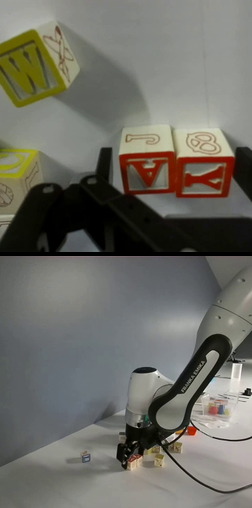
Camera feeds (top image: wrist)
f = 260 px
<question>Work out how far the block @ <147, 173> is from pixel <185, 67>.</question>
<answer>0.063 meters</answer>
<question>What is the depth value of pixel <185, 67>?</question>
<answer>0.143 meters</answer>
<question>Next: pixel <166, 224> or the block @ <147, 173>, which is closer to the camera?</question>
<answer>pixel <166, 224></answer>
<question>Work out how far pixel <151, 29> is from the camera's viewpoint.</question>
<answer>0.135 meters</answer>
